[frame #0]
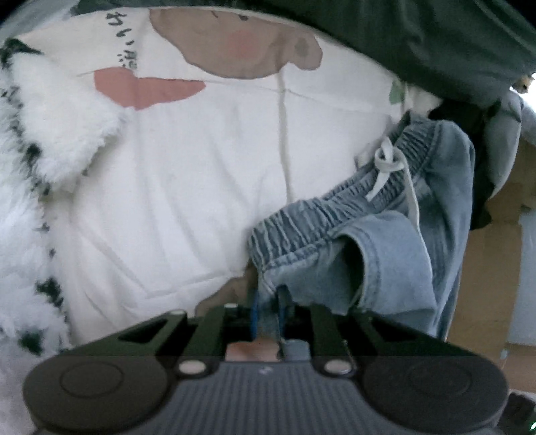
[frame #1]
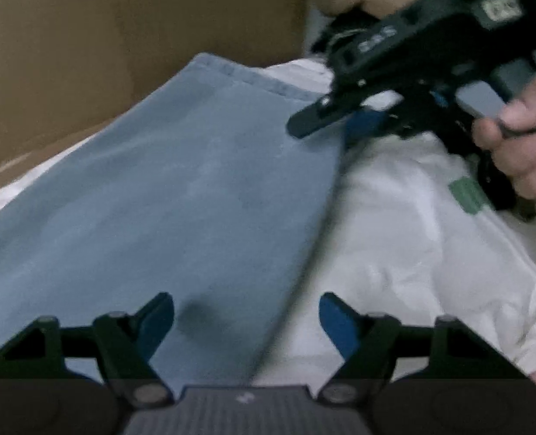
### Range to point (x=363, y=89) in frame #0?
28.3 cm

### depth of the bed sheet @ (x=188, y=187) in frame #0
17.8 cm

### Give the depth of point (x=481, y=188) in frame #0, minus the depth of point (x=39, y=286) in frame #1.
18.4 cm

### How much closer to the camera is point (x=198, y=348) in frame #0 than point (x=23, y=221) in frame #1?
13.2 cm

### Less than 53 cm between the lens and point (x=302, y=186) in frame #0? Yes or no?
yes

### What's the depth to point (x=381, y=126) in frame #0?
30.0 cm

